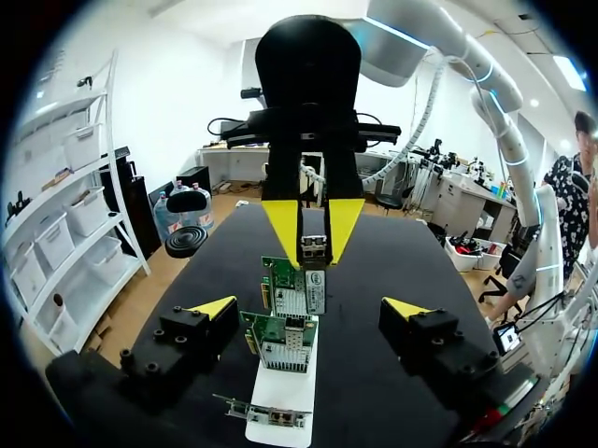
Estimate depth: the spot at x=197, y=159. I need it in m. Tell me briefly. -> 2.41 metres or so.
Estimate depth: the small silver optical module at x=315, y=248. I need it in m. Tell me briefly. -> 0.11 metres or so.
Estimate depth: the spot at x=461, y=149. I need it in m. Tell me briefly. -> 2.31 metres or so.
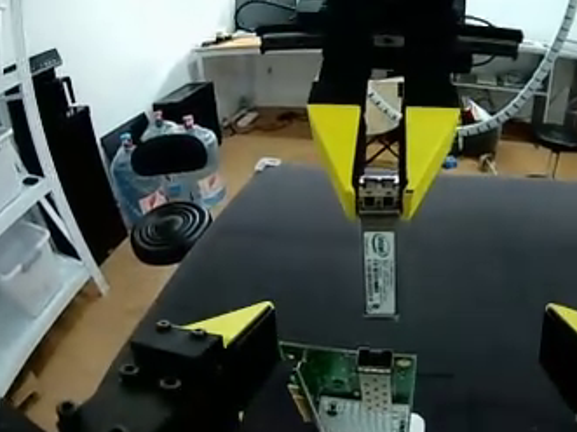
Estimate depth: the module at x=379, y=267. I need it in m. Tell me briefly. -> 0.13 metres or so.
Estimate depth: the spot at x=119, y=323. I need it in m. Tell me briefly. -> 1.42 metres or so.
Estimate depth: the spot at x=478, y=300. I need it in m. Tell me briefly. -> 0.34 metres or so.
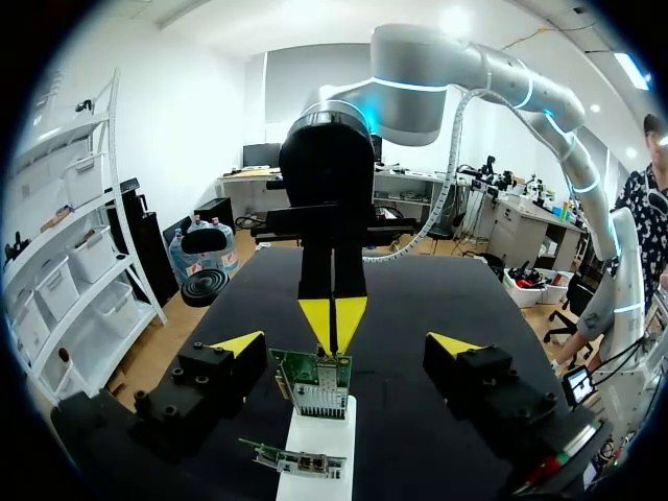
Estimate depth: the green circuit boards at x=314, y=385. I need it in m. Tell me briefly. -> 0.17 metres or so.
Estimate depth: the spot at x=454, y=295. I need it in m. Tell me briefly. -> 0.44 metres or so.
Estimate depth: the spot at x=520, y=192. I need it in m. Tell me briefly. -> 2.07 metres or so.
